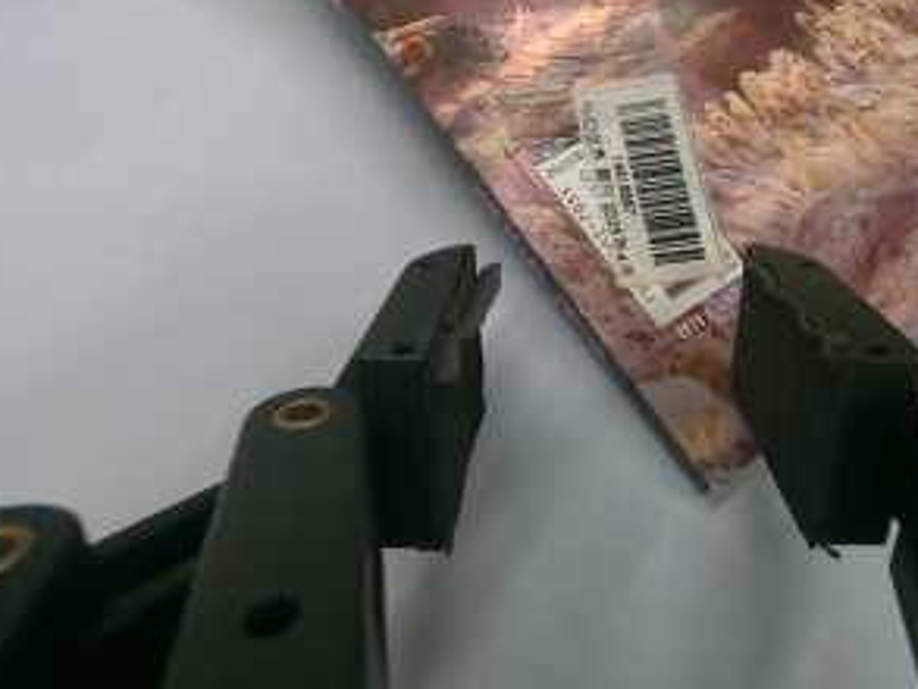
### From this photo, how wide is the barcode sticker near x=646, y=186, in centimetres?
1.7 cm

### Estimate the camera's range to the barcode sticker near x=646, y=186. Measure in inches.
4.4 in

